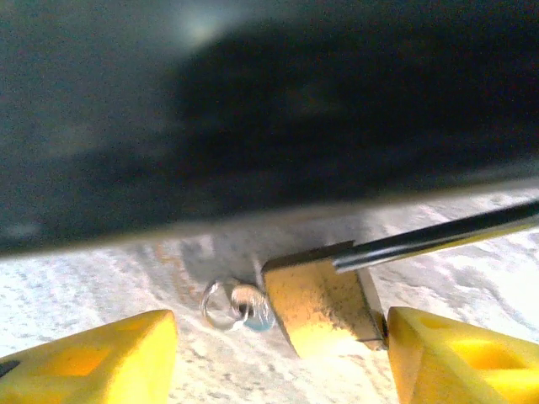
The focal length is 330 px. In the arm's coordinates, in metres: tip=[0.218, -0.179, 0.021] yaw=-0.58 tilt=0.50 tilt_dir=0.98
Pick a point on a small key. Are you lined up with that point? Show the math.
Small key: pixel (237, 305)
Spot straight below the gripper: (278, 326)
Offset right in the image: about -0.013 m
Offset up in the image: about 0.003 m
Image right, in the arm's axes = (cos(yaw), sin(yaw)) = (cos(-0.58), sin(-0.58)) = (0.836, -0.548)
Image up, in the arm's axes = (-sin(yaw), cos(yaw)) = (0.548, 0.836)
Move = offset right * image right + offset up * image up = -0.013 * (0.836, -0.548) + 0.003 * (0.548, 0.836) = (-0.009, 0.010) m
Target = tip + move = (0.218, -0.179) + (-0.009, 0.010) = (0.209, -0.169) m
Distance to move = sqrt((-0.009)^2 + 0.010^2) = 0.013 m
Lined up (within 0.02 m)? 0.013 < 0.02, so yes
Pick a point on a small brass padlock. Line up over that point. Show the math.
Small brass padlock: pixel (324, 307)
Spot straight below the gripper: (278, 326)
Offset right in the image: about 0.012 m
Offset up in the image: about 0.007 m
Image right, in the arm's axes = (cos(yaw), sin(yaw)) = (cos(-0.58), sin(-0.58)) = (0.836, -0.548)
Image up, in the arm's axes = (-sin(yaw), cos(yaw)) = (0.548, 0.836)
Move = offset right * image right + offset up * image up = 0.012 * (0.836, -0.548) + 0.007 * (0.548, 0.836) = (0.014, -0.001) m
Target = tip + move = (0.218, -0.179) + (0.014, -0.001) = (0.232, -0.180) m
Distance to move = sqrt(0.014^2 + (-0.001)^2) = 0.014 m
Lined up before the move (within 0.02 m)? 0.014 < 0.02, so yes
